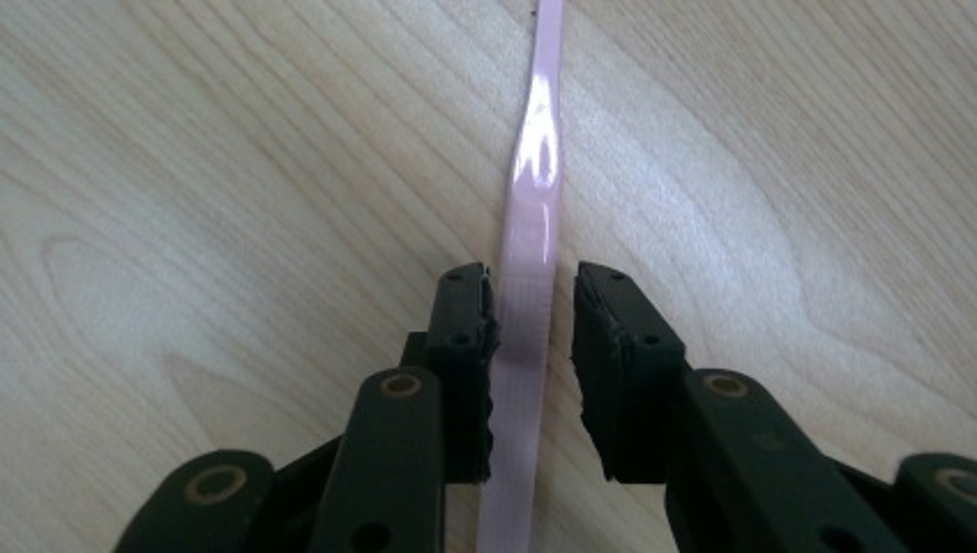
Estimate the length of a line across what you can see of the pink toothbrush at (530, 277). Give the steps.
Actual size ~ 1.2 cm
Opposite edges: (496, 274), (553, 279)
Size in pixels = sqrt((553 - 496)**2 + (279 - 274)**2) = 57 px
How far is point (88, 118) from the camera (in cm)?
12.5
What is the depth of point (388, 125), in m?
0.120
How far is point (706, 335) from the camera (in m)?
0.121
